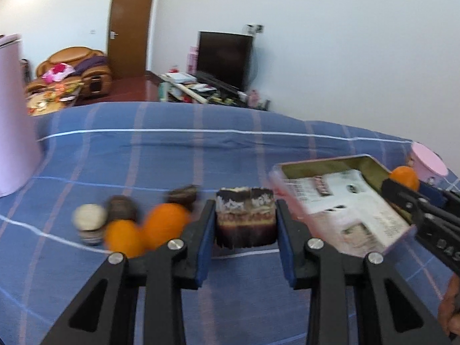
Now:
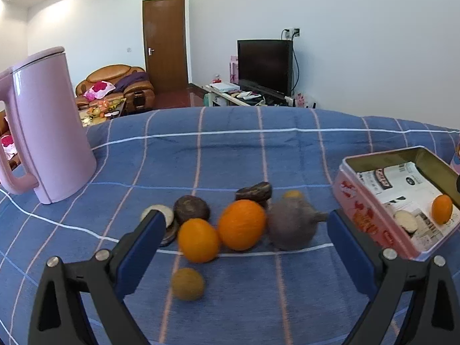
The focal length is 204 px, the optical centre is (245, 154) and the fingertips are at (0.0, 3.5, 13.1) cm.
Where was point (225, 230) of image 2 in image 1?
[150, 233]
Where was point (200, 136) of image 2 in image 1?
[140, 133]
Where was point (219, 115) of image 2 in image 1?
[161, 112]
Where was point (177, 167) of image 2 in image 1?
[116, 164]
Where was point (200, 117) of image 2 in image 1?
[142, 113]
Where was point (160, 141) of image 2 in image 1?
[102, 136]
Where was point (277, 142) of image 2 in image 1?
[214, 143]
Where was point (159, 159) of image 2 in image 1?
[100, 155]
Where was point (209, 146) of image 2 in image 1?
[148, 143]
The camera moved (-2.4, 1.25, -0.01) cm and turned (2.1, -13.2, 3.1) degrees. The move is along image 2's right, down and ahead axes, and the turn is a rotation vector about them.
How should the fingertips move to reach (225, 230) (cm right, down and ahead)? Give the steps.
Same point in image 1: (150, 233)
Lens distortion: too large to triangulate
Depth ≈ 16.1 cm
Right of the camera ≈ -1.7 cm
Down from the camera ≈ 6.4 cm
Offset = (right, down, depth) - fingertips = (-1.7, 6.4, 16.1) - (0.0, 3.5, 13.1) = (-1.7, 2.9, 3.0) cm
Is that point where the fingertips would close? no
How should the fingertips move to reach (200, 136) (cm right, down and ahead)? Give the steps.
Same point in image 1: (140, 133)
Lens distortion: too large to triangulate
Depth ≈ 29.0 cm
Right of the camera ≈ -6.6 cm
Down from the camera ≈ -2.6 cm
Offset = (right, down, depth) - fingertips = (-6.6, -2.6, 29.0) - (0.0, 3.5, 13.1) = (-6.6, -6.1, 15.9) cm
Is that point where the fingertips would close? no
